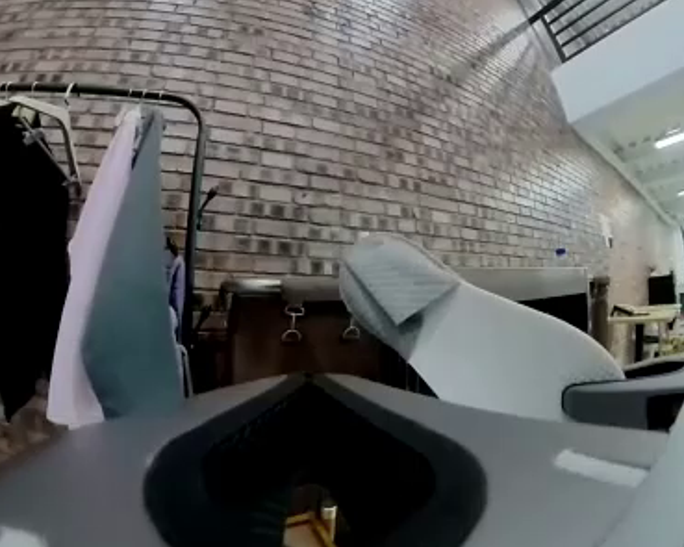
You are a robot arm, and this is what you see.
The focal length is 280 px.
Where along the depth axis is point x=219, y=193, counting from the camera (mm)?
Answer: 805 mm
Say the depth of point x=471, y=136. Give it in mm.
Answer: 1363 mm
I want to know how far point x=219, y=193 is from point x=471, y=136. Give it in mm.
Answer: 1331 mm
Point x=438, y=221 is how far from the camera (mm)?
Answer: 1187 mm
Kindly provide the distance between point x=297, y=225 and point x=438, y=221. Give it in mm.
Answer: 636 mm
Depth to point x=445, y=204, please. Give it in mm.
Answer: 1218 mm
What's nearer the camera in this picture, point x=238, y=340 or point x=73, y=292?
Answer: Point x=73, y=292
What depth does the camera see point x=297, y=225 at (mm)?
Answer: 911 mm
